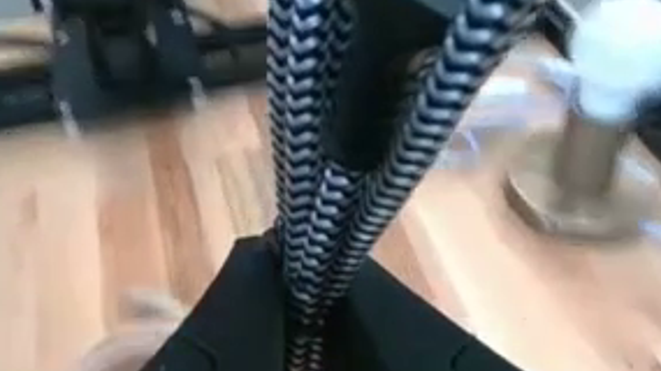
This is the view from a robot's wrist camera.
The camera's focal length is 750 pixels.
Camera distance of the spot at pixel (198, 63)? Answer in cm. 60.5 cm
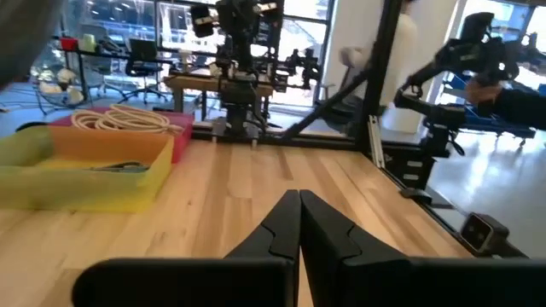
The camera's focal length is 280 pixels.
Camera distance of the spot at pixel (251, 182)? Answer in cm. 54.1 cm
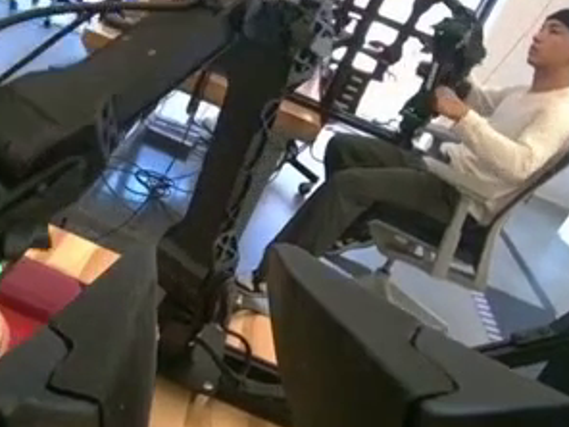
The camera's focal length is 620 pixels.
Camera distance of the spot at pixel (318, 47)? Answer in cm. 52.4 cm
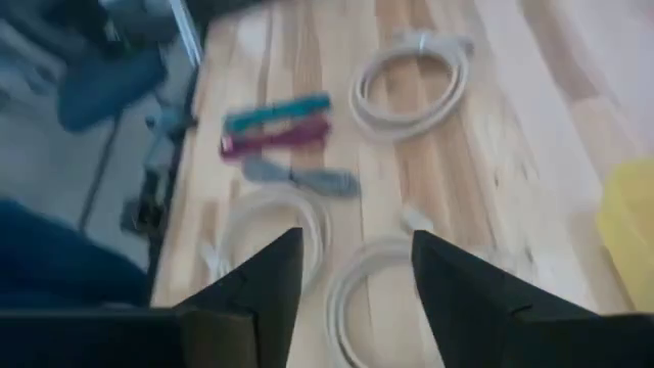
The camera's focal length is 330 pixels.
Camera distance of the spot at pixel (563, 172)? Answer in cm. 30.2 cm
